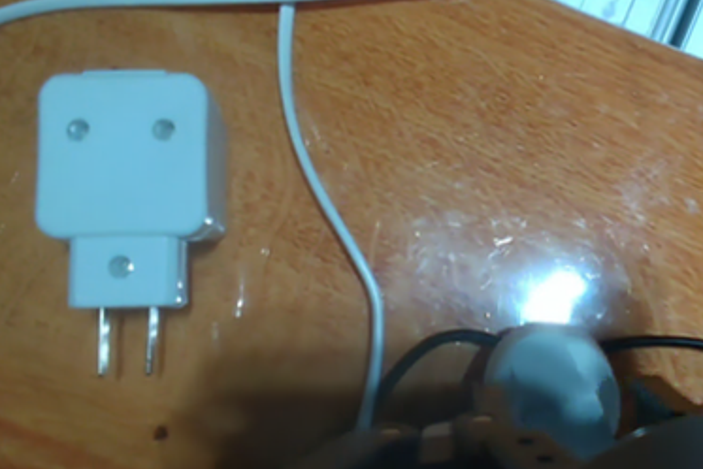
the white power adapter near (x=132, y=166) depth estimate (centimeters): 22
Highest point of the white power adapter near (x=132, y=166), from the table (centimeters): 5
